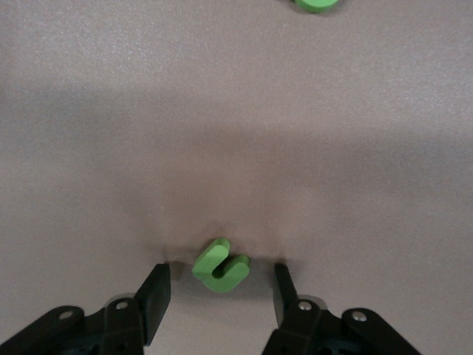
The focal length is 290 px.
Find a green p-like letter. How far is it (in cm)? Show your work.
Position in the image: (220, 274)
Opposite edges: (203, 251), (239, 282)
Span in pixels = √((239 − 203)² + (282 − 251)²) = 48 px
Real span ≈ 2.4 cm
Depth = focal length × real span ÷ span in pixels = 290 × 2.4 ÷ 48 = 14.5 cm
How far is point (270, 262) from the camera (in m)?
0.151
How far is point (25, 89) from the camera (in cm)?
13.5
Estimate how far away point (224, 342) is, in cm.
16.7
